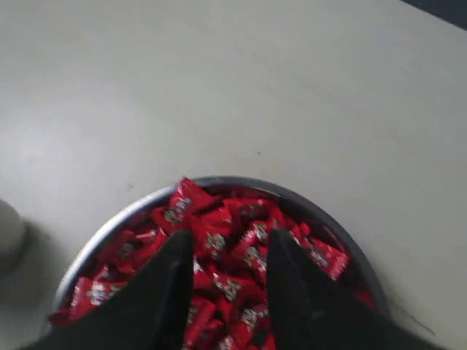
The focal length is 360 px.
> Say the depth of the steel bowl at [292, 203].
277 mm
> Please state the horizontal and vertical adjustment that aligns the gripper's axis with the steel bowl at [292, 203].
right: 49 mm / down: 56 mm
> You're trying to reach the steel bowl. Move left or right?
right
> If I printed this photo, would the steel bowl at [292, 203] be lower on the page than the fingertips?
no
